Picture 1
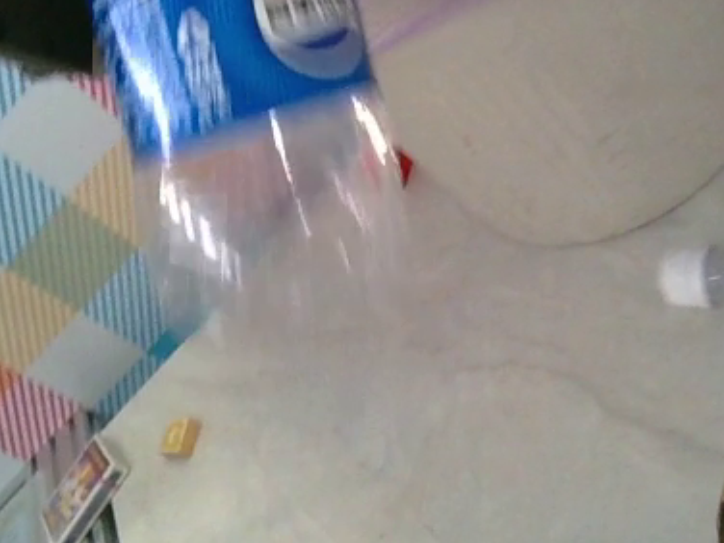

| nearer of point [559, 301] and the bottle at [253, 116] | bottle at [253, 116] |
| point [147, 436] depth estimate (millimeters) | 690 |
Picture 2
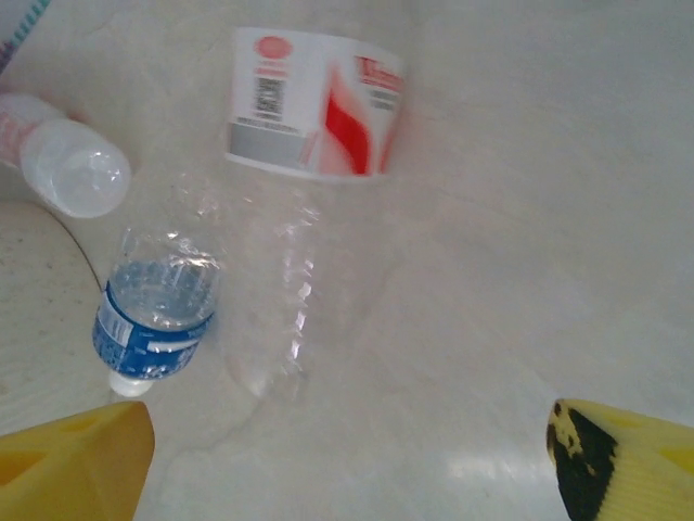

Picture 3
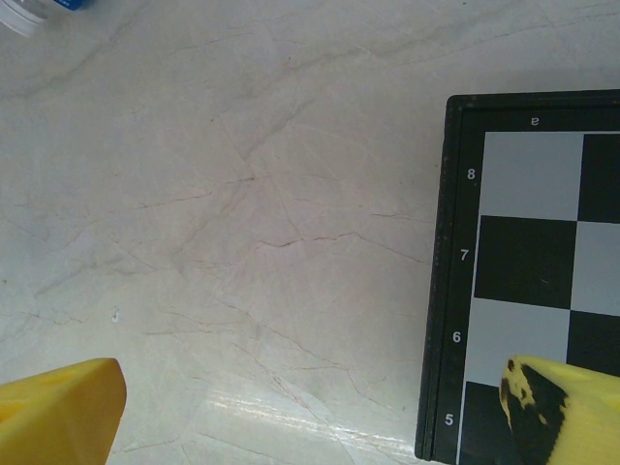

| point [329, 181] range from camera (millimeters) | 251 |
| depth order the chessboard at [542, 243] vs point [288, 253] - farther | point [288, 253] |
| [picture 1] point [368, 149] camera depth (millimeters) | 161 |
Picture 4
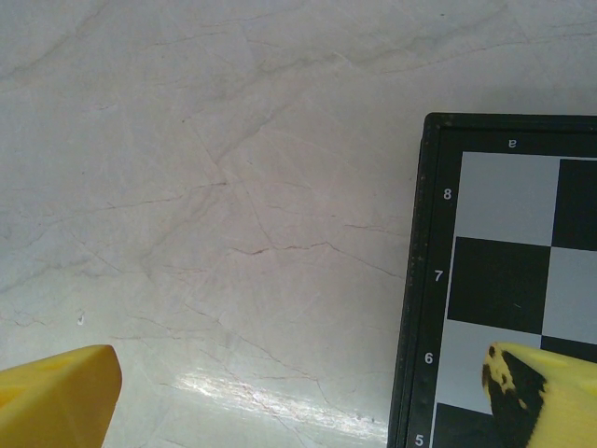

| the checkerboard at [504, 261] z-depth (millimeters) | 167 |
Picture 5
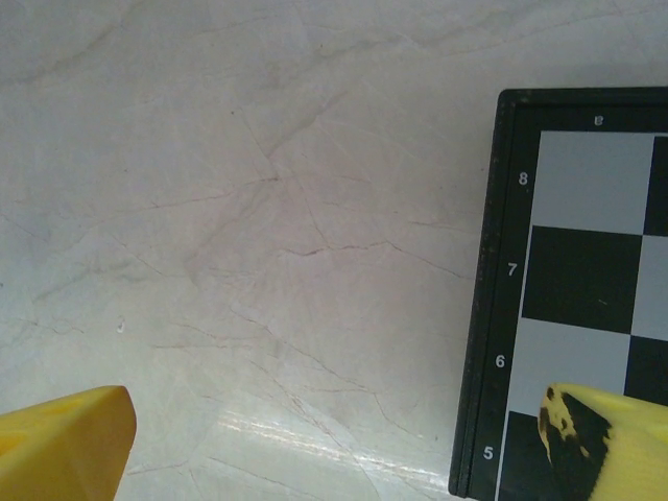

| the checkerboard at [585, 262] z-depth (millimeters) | 166 |
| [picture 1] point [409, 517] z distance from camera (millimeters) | 472 |
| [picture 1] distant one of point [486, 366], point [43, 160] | point [43, 160] |
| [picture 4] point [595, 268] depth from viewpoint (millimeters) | 157 |
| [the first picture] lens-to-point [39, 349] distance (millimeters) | 739 |
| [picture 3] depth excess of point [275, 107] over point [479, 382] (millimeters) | 91 |
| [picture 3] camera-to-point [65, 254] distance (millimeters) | 327 |
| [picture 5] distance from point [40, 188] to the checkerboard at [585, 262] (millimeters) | 387 |
